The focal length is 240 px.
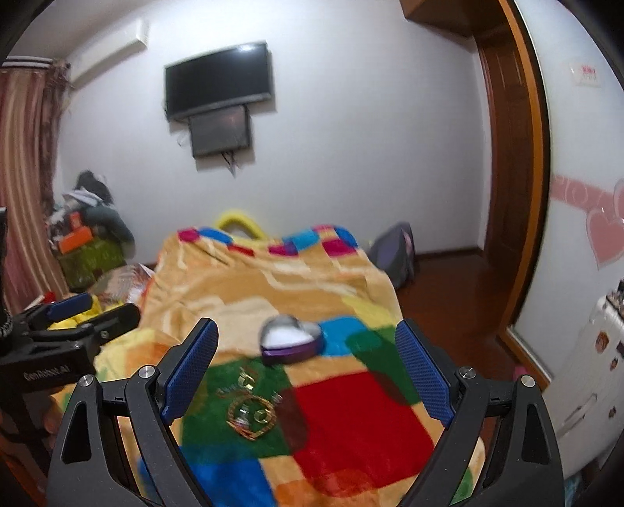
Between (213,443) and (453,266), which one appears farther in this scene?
(453,266)

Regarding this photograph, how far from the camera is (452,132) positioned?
1.398 meters

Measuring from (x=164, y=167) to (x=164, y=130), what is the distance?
27.3cm

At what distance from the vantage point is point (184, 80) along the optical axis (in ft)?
3.662

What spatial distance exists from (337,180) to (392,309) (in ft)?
3.728

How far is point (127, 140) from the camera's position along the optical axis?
128.5 cm

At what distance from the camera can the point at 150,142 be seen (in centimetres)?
132.4

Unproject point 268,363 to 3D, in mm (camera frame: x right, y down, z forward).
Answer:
(-51, 152, 323)

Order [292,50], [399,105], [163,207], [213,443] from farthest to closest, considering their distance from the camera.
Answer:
[163,207] → [399,105] → [292,50] → [213,443]

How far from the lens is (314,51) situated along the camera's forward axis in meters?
1.157

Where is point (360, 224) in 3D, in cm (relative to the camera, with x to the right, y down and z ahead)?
(40.1, -24.0, 166.9)

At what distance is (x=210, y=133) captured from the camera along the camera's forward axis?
50.81 inches

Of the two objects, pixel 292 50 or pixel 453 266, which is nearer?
pixel 292 50

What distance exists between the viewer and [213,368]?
0.323 metres

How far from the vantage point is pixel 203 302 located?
19.66 inches

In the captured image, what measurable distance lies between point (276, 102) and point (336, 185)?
27.01 inches

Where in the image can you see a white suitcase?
(589, 373)

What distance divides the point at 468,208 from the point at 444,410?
2.128 meters
